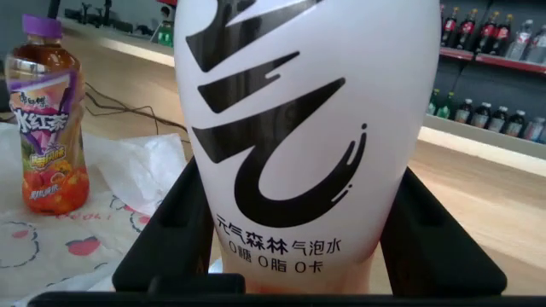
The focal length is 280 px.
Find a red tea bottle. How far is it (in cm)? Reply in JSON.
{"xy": [49, 128], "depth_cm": 29.4}
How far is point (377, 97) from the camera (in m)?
0.06
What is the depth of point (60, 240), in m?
0.30
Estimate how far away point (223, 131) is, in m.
0.06
